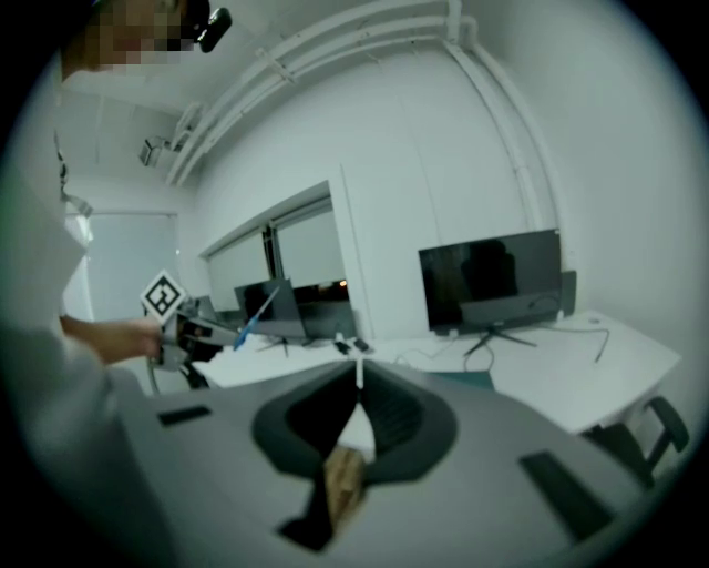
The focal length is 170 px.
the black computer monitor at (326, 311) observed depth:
39.7 inches
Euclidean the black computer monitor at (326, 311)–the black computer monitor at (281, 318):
10.6 inches
